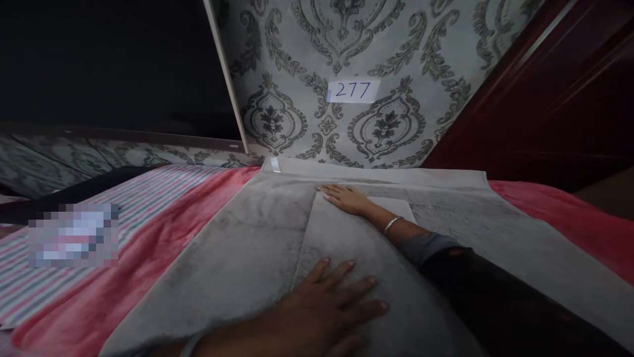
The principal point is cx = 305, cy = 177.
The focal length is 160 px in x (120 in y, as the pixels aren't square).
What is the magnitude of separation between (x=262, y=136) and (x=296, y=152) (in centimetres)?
13.5

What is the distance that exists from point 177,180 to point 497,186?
43.29 inches

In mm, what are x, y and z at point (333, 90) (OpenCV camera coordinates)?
(75, -307, 422)

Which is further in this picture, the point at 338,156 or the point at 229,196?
the point at 338,156

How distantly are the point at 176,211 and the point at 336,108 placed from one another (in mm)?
549

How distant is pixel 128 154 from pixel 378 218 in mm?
1000

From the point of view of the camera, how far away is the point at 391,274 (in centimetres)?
27.3

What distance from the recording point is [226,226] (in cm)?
35.7

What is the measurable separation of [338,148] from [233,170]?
37.0 cm

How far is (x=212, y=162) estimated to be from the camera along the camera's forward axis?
0.667 m

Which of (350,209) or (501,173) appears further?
(501,173)

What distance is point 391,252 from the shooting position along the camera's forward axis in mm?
304

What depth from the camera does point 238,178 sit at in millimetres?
521

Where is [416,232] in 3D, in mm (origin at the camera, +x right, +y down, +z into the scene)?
(193, 123, 276)

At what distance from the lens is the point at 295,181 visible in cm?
52.4

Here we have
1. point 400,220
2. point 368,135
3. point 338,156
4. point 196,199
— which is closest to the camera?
point 400,220

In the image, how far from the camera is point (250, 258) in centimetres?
30.0

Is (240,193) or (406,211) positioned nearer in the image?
(406,211)

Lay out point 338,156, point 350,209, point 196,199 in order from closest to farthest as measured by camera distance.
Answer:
1. point 350,209
2. point 196,199
3. point 338,156

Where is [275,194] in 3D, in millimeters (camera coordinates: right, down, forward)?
(-87, 60, 465)

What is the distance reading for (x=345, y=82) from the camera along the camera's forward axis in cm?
40.6

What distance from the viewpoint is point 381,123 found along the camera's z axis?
0.475m

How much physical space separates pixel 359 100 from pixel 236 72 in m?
0.336
